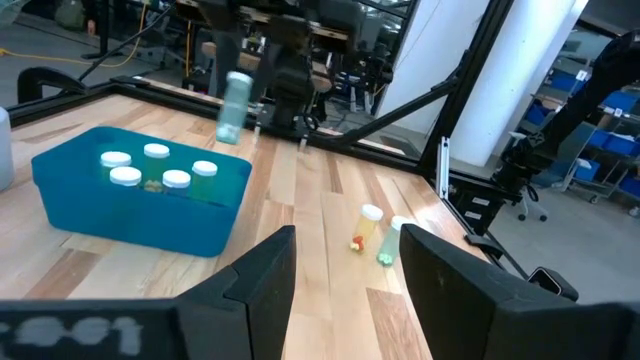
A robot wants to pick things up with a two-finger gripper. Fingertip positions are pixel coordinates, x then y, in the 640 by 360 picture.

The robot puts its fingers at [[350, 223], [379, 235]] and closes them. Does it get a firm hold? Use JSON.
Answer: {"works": true}

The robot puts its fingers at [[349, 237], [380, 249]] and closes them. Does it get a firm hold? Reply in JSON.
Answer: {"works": false, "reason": "misses"}

